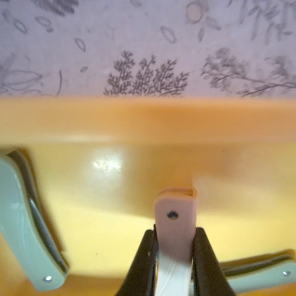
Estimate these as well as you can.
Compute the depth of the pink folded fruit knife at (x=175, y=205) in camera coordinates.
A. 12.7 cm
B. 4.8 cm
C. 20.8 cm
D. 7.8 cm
D
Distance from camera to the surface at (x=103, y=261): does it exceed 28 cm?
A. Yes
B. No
B
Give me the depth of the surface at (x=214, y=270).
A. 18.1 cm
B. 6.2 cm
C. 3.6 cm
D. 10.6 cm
B
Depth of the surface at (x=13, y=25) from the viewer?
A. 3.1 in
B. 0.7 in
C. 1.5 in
A
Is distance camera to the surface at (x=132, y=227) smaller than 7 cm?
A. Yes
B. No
B
